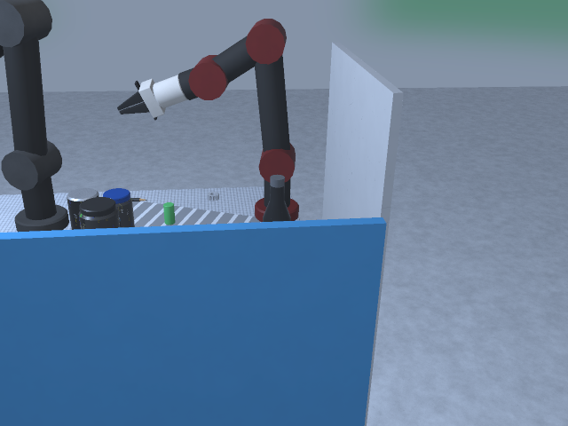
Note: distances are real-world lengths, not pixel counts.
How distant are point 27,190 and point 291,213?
64.8cm

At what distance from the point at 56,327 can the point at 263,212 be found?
75.2cm

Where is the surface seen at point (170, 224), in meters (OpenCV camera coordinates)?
(-0.293, 0.029, 1.513)

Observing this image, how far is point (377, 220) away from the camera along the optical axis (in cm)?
84.5

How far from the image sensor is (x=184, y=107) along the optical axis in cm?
515.9

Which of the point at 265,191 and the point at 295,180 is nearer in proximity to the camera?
the point at 265,191

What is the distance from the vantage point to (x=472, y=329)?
233.6cm

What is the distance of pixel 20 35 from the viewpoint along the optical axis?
1.23m

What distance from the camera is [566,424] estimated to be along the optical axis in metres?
1.89

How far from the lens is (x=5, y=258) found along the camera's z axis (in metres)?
0.78

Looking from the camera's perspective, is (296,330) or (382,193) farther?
(382,193)

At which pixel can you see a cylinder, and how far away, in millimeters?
[169, 213], 1499 millimeters

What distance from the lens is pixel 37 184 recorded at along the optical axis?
1394mm

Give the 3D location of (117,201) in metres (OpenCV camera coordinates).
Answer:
(-0.390, -0.028, 1.370)

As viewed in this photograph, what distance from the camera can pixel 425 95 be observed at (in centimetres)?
574.9

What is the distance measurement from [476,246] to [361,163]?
1.82 metres

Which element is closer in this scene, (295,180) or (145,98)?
(145,98)

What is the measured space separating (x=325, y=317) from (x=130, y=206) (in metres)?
0.68
